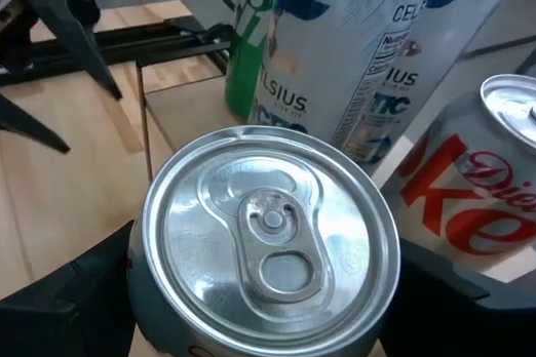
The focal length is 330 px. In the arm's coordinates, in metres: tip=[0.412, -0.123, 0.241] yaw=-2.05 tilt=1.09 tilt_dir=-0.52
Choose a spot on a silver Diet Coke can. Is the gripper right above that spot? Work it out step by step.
Silver Diet Coke can: pixel (262, 241)
Spot straight below the gripper: (259, 238)
Offset right in the image ≈ -0.006 m
Offset up in the image ≈ -0.025 m
Image right, in the arm's axes = (cos(yaw), sin(yaw)) = (cos(-2.05), sin(-2.05)) = (-0.461, -0.887)
Image up, in the arm's axes = (-sin(yaw), cos(yaw)) = (0.887, -0.461)
Move = offset right × image right + offset up × image up = -0.006 × (-0.461, -0.887) + (-0.025) × (0.887, -0.461) = (-0.019, 0.017) m
New position = tip + move = (0.412, -0.123) + (-0.019, 0.017) = (0.393, -0.106) m
Distance to move = √((-0.019)² + 0.017²) = 0.025 m
Lined up (within 0.02 m)? 0.025 ≥ 0.02, so no
